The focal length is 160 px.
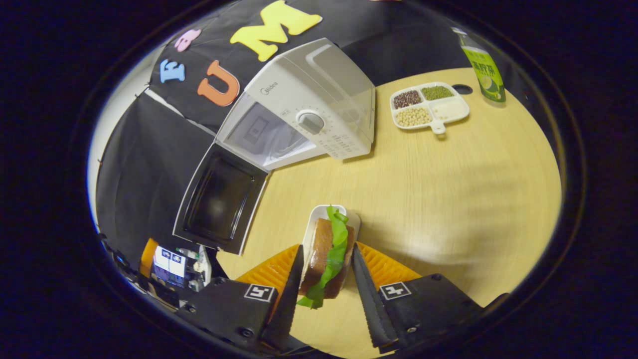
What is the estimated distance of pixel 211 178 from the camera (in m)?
0.41

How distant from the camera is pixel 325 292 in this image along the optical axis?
109mm

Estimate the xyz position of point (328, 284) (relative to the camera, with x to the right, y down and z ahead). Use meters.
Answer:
(0.006, 0.098, 0.110)

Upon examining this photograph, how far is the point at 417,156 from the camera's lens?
0.23 metres

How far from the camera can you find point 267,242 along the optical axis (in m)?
0.38

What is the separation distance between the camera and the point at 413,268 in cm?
14.8

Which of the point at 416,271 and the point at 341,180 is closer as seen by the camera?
the point at 416,271

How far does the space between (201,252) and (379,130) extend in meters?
1.49

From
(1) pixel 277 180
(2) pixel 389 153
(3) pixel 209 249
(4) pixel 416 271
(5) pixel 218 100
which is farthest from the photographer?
(3) pixel 209 249

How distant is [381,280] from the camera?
0.254 feet

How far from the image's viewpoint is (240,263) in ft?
1.37

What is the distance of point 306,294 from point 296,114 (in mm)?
250

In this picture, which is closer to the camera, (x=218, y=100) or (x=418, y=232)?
(x=418, y=232)

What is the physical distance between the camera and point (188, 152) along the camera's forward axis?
0.74 meters

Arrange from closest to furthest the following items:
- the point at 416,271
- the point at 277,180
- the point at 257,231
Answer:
the point at 416,271 → the point at 257,231 → the point at 277,180

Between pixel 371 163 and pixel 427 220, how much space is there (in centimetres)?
15.8

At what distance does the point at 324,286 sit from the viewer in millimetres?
106

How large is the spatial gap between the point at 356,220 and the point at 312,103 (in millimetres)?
198

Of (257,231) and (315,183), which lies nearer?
(315,183)

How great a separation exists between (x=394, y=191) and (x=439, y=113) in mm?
197

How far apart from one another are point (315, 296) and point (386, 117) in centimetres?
37.5

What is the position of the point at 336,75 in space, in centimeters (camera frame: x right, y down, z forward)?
(2.7, -21.4, 21.9)

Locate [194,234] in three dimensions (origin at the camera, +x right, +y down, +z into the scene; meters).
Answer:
(-0.381, 0.173, 0.344)
